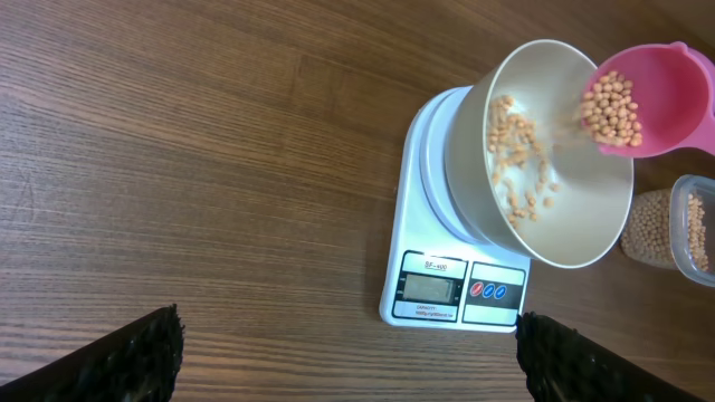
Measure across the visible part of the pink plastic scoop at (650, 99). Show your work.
Real size ≈ 7.0 cm
Edges: (649, 44), (653, 155)
Apparent size = √((653 − 649)² + (155 − 44)²) = 111 px
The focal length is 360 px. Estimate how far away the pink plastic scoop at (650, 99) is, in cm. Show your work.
Depth = focal length × real size ÷ apparent size = 360 × 7.0 ÷ 111 = 22.7 cm
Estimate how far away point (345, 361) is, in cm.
28.4
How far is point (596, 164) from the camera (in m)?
0.31
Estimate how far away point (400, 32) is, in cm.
33.3
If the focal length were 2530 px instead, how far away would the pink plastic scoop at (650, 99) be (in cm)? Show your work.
Depth = focal length × real size ÷ apparent size = 2530 × 7.0 ÷ 111 = 159.5 cm
